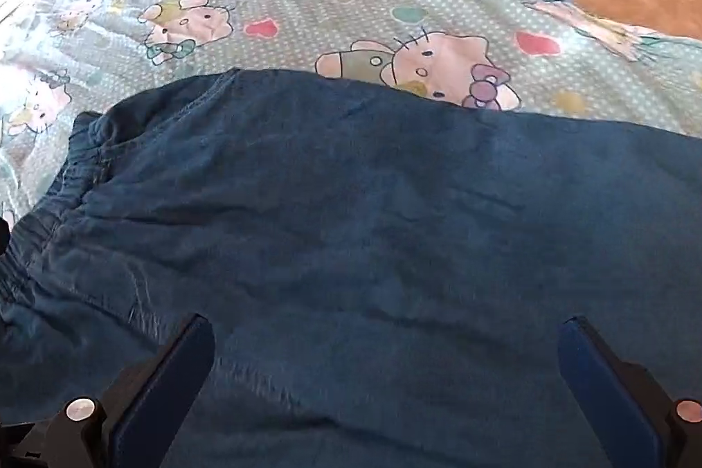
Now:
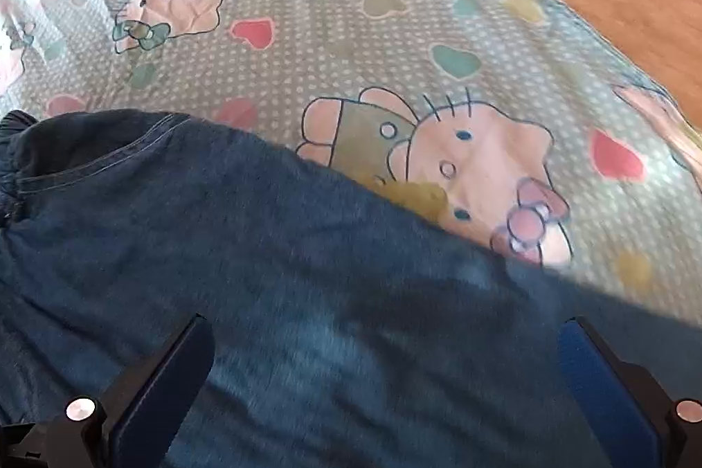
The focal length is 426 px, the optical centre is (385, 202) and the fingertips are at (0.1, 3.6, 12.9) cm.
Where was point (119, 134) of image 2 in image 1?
[187, 95]
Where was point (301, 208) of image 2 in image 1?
[332, 103]
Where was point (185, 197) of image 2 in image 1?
[251, 114]
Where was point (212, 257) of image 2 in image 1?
[279, 144]
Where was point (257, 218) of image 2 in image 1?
[305, 116]
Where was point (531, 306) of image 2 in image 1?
[500, 131]
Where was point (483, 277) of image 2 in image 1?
[464, 123]
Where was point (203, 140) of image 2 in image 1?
[257, 79]
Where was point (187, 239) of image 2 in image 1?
[258, 138]
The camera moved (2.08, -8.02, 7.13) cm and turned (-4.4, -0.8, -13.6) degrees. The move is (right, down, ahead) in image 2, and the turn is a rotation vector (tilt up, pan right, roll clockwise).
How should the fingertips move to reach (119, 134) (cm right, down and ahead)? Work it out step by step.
Match in image 1: (187, 95)
Lens distortion: too large to triangulate
Depth ≈ 15.6 cm
Right of the camera ≈ -11.5 cm
Down from the camera ≈ -2.9 cm
From the fingertips = (right, down, depth) - fingertips = (-11.5, -2.9, 15.6) - (0.1, 3.6, 12.9) = (-11.6, -6.5, 2.7) cm
Between the fingers? no
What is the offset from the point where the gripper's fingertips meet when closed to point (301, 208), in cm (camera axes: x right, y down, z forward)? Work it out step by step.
Match in image 1: (332, 103)
Lens distortion: small
Without the rotation = (332, 103) rotated by (4.4, 0.8, 13.6) degrees = (366, 59)
Parallax in y = 59 - 208 = -149 px
Pixels from centre = 59 - 202 = -143 px
Depth = (focal length · move down - pixels from centre · move ahead) / parallax = (426 · (-8.02) - (-143) · 7.13) / (-149) = (-3416.52 - (-1019.59)) / (-149) = -2396.93 / (-149) = 16.1 cm
Right of the camera = (x - centre x) · depth / focal length = (301 - 385) · 16.1 / 426 = -3.2 cm
Down from the camera = (y - centre y) · depth / focal length = (208 - 202) · 16.1 / 426 = 0.2 cm
From the fingertips = (right, down, depth) - fingertips = (-3.2, 0.2, 16.1) - (0.1, 3.6, 12.9) = (-3.3, -3.4, 3.2) cm
Between the fingers? no
